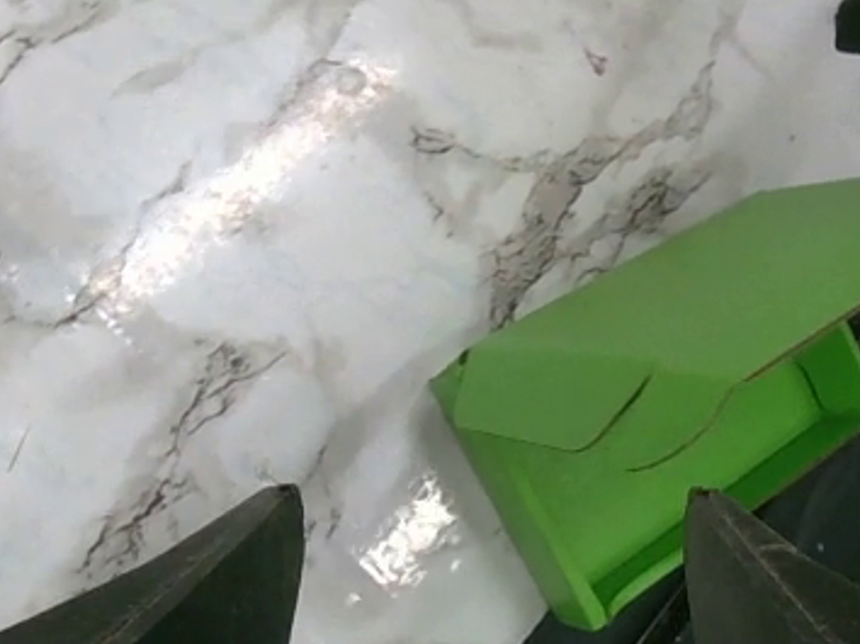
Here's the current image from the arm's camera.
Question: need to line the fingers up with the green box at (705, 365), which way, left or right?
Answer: That's right.

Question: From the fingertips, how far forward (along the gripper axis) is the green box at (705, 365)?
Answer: I'd say 3.0cm.

